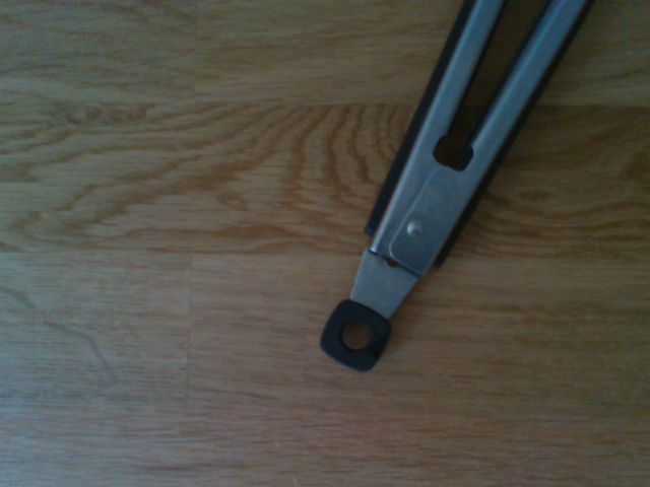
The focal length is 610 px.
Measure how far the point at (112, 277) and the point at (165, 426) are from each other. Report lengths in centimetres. 6 cm.
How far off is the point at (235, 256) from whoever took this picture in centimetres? 23 cm.
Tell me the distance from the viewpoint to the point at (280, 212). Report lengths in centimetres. 23 cm.
